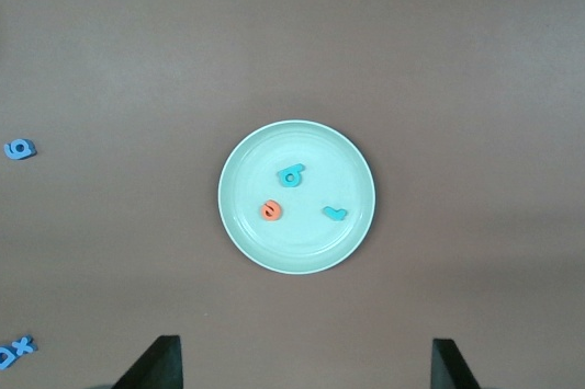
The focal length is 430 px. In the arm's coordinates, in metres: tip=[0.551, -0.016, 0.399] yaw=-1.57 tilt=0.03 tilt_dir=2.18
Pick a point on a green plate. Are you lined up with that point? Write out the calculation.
Green plate: at (325, 199)
Where the gripper would land: (334, 199)
Offset right in the image ≈ -0.013 m
Offset up in the image ≈ -0.001 m
Image right, in the arm's axes = (cos(yaw), sin(yaw)) = (cos(-1.57), sin(-1.57)) = (0.001, -1.000)
Image up, in the arm's axes = (-sin(yaw), cos(yaw)) = (1.000, 0.001)
Move = offset right · image right + offset up · image up = -0.013 · (0.001, -1.000) + (-0.001) · (1.000, 0.001) = (-0.001, 0.013) m
Goal = tip + move = (0.551, -0.016) + (-0.001, 0.013) = (0.550, -0.003) m
Distance to move = √((-0.001)² + 0.013²) = 0.013 m
Lined up (within 0.02 m)? 0.013 < 0.02, so yes
